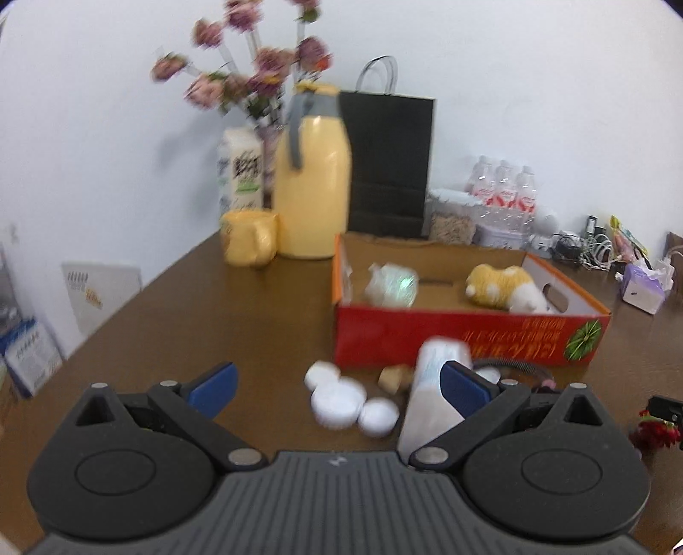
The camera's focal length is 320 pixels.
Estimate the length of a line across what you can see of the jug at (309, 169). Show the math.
Real size ≈ 13.2 cm
Endpoints: (275, 167), (350, 172)
Apparent size = √((350 − 275)² + (172 − 167)²) = 75 px
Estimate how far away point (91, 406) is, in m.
0.068
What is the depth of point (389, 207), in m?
0.664
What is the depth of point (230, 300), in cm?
40.7
